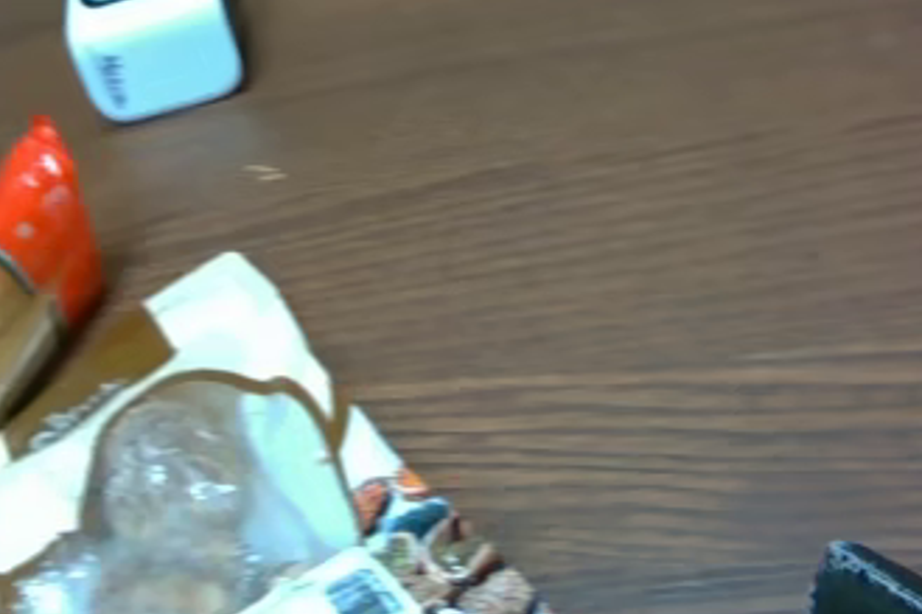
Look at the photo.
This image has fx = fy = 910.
which direction does the packet @ (222, 598) need to go to line up with the gripper, right or left as seen in the picture?
Right
With this view, which vertical direction should the gripper go to line up with the printed barcode @ (360, 598)?
Down
